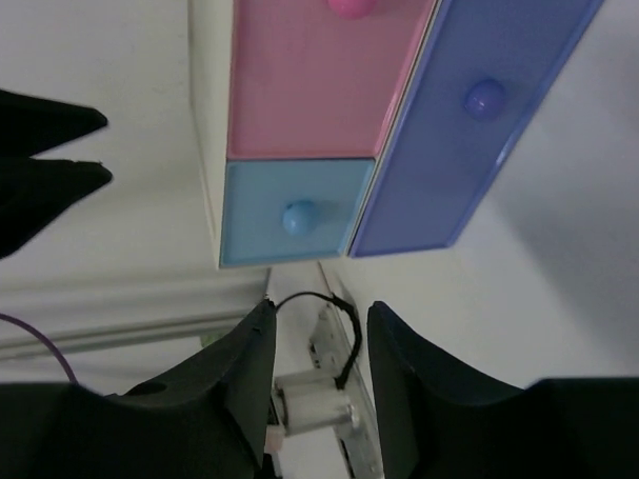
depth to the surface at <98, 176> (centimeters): 22.0
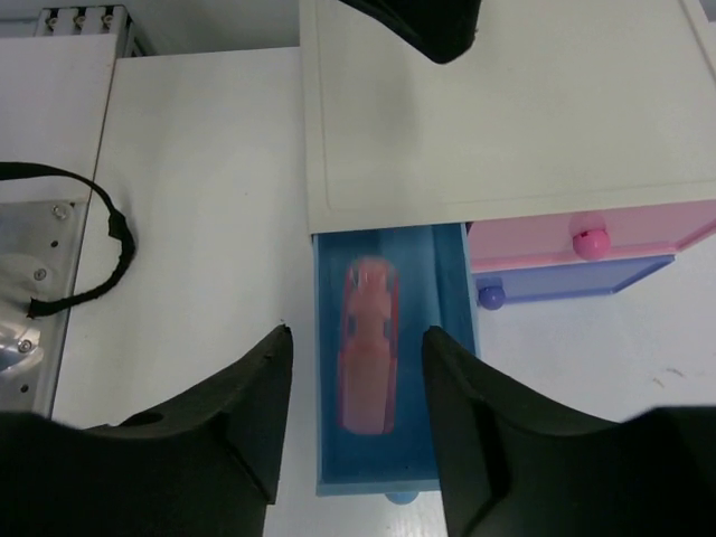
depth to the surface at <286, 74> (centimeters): 44.0
